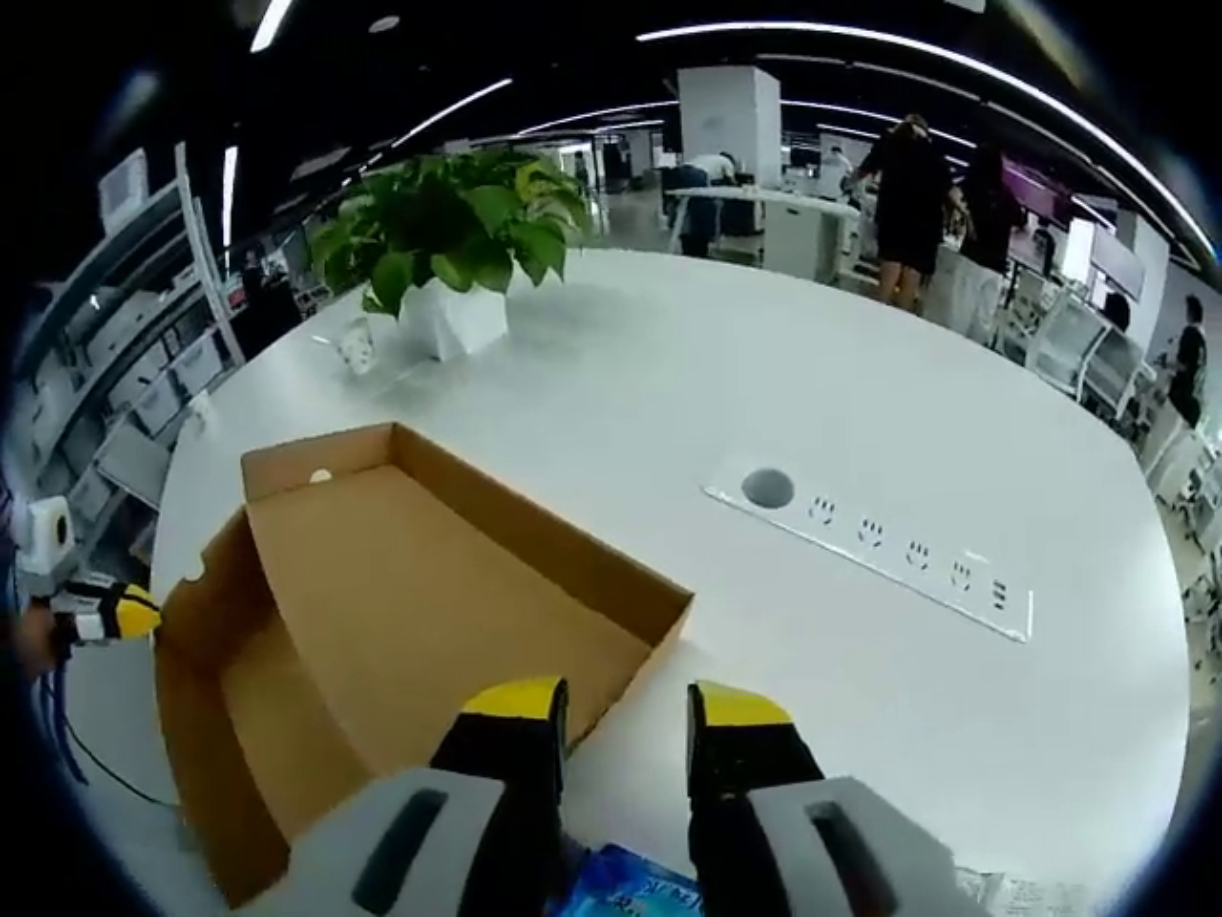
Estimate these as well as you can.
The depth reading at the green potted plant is 35.6 centimeters.
